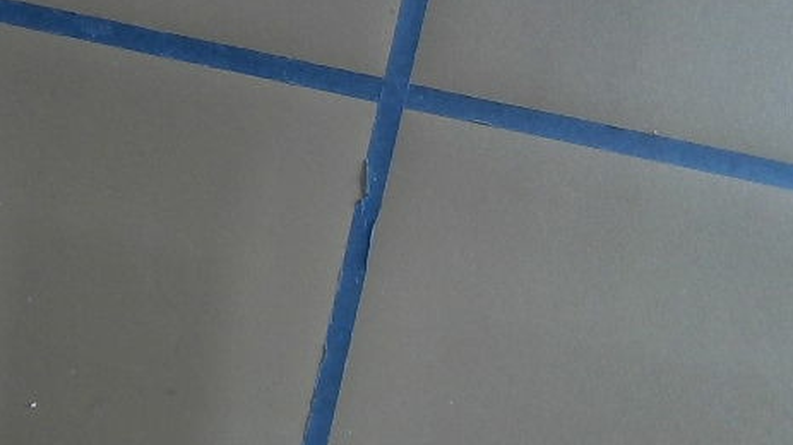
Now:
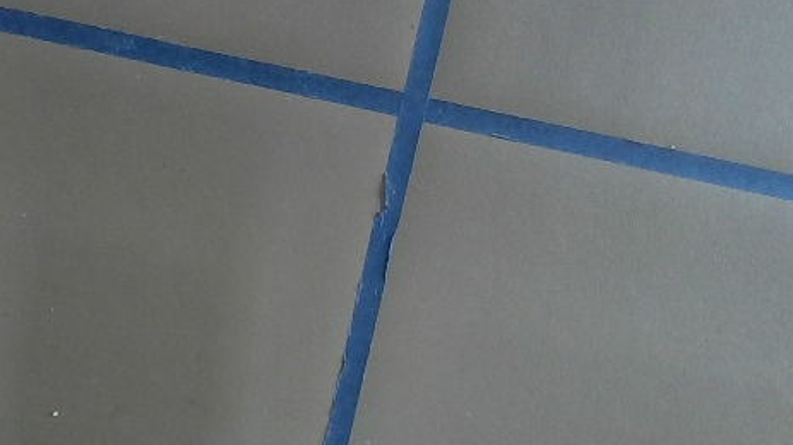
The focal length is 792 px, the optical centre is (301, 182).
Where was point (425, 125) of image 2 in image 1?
[406, 112]
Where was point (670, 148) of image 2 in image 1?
[652, 133]
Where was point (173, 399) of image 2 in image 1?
[153, 389]
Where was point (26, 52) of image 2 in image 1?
[1, 38]
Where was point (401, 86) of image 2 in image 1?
[382, 72]
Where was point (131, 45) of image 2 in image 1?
[107, 31]
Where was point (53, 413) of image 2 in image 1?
[31, 404]
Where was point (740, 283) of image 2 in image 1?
[723, 269]
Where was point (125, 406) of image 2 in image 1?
[104, 397]
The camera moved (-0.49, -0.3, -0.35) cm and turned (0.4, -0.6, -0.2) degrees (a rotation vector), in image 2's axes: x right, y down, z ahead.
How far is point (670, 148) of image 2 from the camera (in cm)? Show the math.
Match in image 1: (652, 133)
Lens distortion: small
Corrected for the turn = (652, 133) rotated by (-0.4, 0.6, 0.2) degrees = (662, 140)
Parallax in x = 662 - 670 = -8 px, too small to triangulate
Depth by eye ≈ 31.2 cm
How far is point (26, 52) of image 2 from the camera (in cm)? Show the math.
Match in image 1: (1, 38)
Lens distortion: small
Corrected for the turn = (1, 38) rotated by (-0.4, 0.6, 0.2) degrees = (11, 43)
Parallax in x = 11 - 26 = -15 px
Pixels from centre = 11 - 301 = -290 px
Depth = (focal length × move right - pixels from centre × move ahead) / parallax = (792 × (-0.49) - (-290) × (-0.35)) / (-15) = (-388.08 - 101.5) / (-15) = -489.58 / (-15) = 32.6 cm
